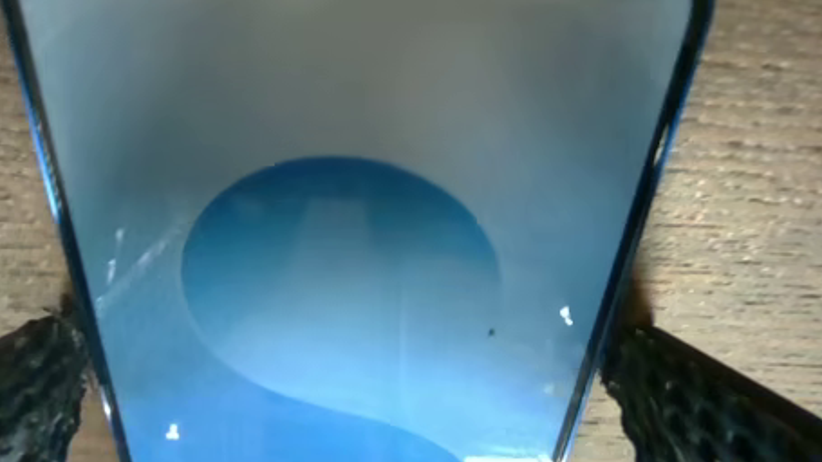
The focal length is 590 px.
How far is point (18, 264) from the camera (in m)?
0.092
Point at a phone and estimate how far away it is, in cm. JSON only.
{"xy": [354, 92], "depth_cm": 6.8}
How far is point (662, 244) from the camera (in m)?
0.086
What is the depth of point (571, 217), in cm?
7.7
